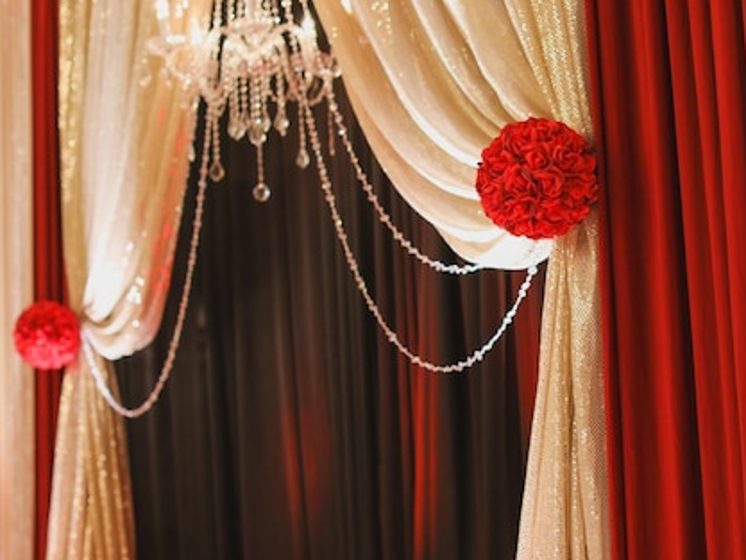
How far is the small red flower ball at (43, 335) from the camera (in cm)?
428.5
